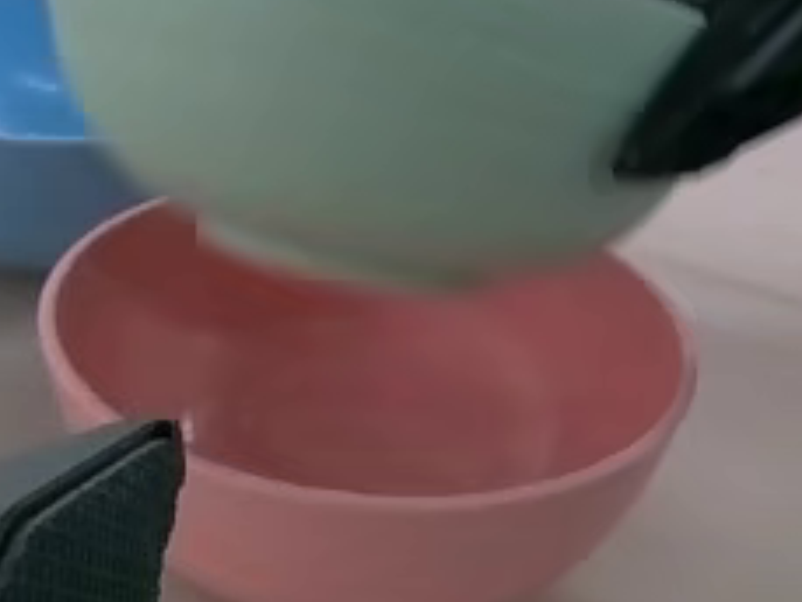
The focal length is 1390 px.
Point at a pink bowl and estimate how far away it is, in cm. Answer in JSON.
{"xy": [411, 460], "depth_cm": 33.2}
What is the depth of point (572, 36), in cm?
22.4
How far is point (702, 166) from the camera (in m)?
0.241
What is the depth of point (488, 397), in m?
0.352
